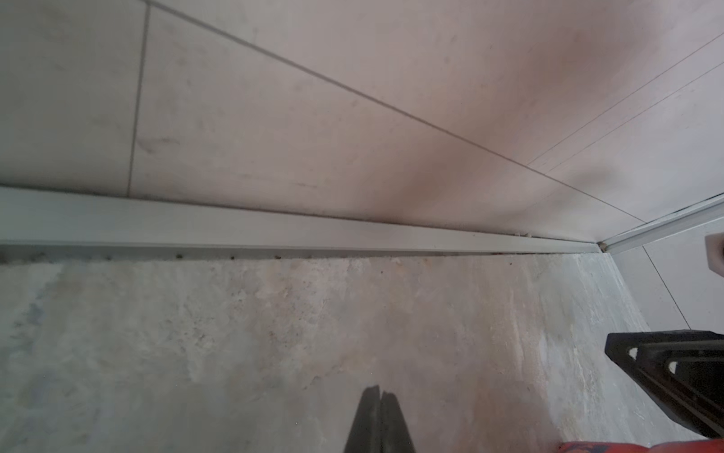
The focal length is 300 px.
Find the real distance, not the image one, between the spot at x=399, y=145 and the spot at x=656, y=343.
approx 22.5 cm
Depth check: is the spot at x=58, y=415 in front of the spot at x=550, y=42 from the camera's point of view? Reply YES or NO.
YES
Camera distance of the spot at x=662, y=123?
I'd say 24.4 cm.
